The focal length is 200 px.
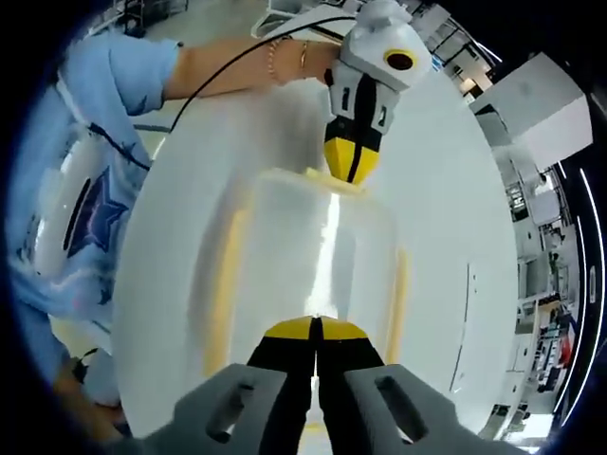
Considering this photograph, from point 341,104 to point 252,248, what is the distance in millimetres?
166

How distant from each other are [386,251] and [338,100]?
0.644 feet

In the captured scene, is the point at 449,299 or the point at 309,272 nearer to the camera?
the point at 309,272

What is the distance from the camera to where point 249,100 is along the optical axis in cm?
24.3

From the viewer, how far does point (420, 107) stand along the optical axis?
449mm

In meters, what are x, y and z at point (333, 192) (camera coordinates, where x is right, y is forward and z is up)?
(0.024, 0.251, 0.049)

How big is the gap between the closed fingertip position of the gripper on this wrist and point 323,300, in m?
0.087

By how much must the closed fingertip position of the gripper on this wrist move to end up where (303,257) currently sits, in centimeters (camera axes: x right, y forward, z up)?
(-2.4, 8.8, 2.7)

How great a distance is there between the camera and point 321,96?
299 mm

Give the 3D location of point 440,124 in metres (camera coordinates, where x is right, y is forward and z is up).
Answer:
(0.394, 0.470, 0.334)

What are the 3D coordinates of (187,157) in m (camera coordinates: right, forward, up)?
(-0.153, 0.193, 0.088)

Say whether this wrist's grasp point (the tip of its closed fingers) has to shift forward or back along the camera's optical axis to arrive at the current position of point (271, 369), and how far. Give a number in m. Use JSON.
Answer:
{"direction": "back", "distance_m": 0.067}

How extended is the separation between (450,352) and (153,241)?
0.505 meters

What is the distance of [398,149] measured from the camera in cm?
33.2

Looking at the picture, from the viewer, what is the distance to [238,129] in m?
0.226

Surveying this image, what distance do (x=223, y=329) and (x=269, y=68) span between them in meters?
0.314

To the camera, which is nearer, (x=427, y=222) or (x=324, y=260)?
(x=324, y=260)

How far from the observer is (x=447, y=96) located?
66.9 cm

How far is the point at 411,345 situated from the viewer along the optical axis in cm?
24.0

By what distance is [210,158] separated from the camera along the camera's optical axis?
204 mm

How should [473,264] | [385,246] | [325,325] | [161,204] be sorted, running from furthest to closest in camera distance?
[473,264] > [385,246] > [161,204] > [325,325]

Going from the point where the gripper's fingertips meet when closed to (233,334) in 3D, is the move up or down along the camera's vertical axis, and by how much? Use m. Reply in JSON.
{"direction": "down", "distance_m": 0.048}

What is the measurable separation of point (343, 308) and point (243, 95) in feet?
1.093

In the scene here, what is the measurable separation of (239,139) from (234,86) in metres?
0.094

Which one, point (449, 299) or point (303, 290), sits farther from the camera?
point (449, 299)

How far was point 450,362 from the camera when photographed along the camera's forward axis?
26.4cm

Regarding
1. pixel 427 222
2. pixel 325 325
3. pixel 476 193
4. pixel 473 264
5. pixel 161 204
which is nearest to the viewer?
pixel 325 325
